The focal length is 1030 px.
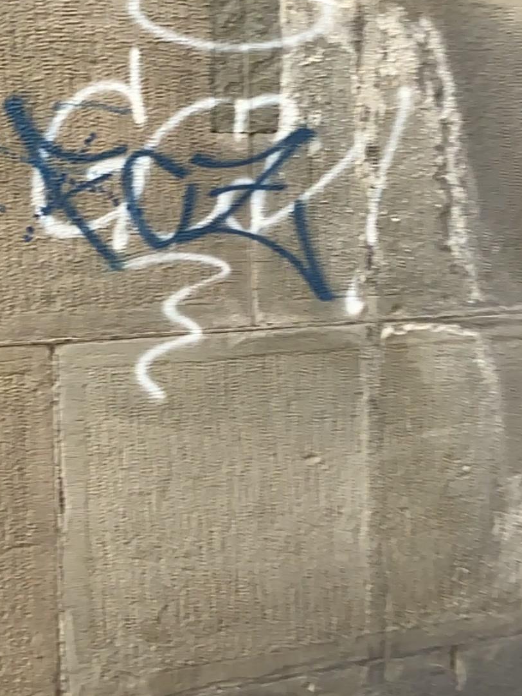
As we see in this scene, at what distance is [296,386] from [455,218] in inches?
24.8

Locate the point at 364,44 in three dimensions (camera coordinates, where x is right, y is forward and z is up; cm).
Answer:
(27, 261, 78)

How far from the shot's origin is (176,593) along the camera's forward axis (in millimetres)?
2588

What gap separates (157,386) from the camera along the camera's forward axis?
2.50m

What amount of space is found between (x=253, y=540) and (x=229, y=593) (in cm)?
14

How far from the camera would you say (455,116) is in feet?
8.97

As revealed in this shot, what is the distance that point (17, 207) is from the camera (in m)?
2.31

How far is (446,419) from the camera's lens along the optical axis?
2.83 m

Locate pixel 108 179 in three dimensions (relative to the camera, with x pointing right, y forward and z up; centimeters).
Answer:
(-36, 238, 40)

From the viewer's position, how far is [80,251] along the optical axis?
238 centimetres

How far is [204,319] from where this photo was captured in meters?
2.52

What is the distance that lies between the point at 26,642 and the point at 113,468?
45cm

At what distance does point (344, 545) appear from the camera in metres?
2.76

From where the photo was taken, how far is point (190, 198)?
2.47 metres

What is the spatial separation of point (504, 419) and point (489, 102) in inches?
34.3

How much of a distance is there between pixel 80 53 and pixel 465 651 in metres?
1.90

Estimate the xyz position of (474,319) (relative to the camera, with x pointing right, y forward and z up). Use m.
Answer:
(0.58, 2.83, 0.08)
